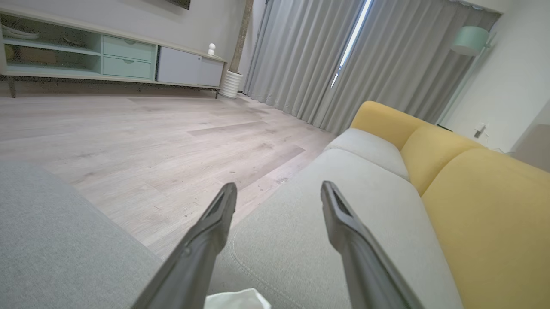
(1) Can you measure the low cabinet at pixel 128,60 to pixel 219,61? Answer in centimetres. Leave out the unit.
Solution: 105
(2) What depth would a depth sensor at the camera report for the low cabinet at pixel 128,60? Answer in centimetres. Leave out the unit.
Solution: 168
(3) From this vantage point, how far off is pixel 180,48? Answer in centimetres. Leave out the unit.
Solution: 198
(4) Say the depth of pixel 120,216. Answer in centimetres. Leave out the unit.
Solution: 78
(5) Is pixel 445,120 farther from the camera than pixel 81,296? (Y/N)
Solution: Y
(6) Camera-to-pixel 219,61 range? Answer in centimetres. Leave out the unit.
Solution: 250
